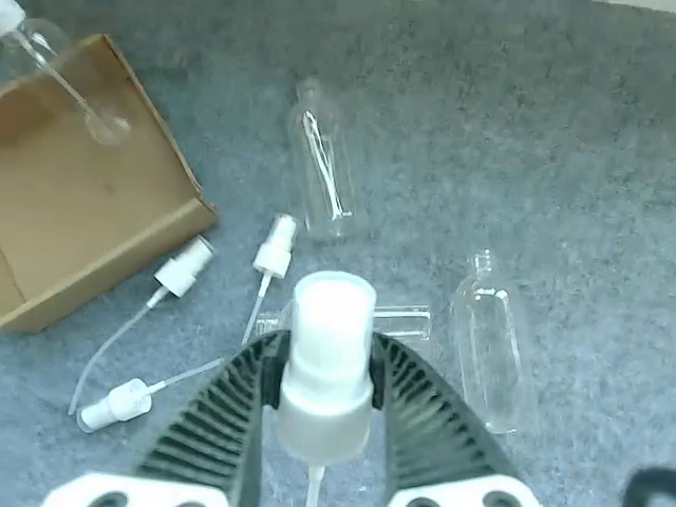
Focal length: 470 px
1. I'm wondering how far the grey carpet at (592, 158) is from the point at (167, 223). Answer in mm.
292mm
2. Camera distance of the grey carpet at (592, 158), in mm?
Maybe 336mm.
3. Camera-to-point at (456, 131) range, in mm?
It's 347mm away.
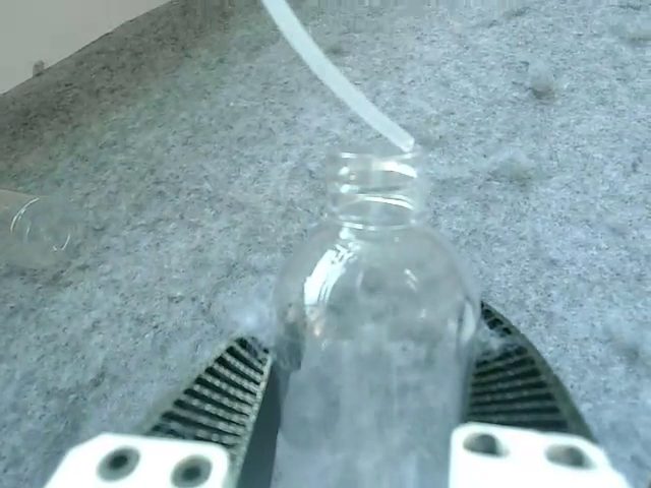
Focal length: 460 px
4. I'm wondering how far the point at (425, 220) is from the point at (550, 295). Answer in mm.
72mm
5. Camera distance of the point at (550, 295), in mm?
Maybe 224mm.
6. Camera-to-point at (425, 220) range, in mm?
It's 251mm away.
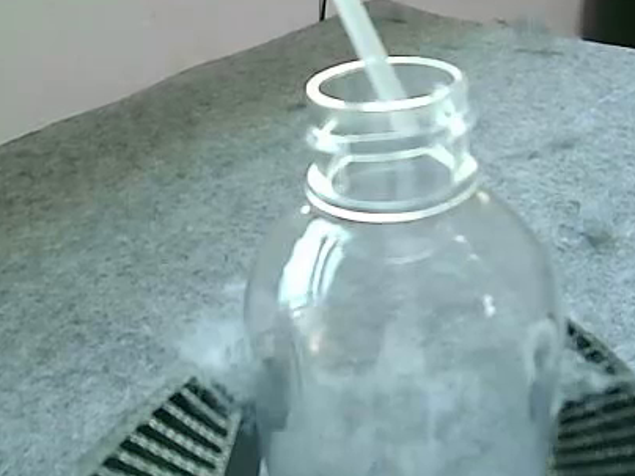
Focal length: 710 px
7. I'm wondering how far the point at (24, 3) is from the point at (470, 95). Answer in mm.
320mm
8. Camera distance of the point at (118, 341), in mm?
Maybe 325mm.
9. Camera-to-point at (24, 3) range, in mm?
It's 477mm away.
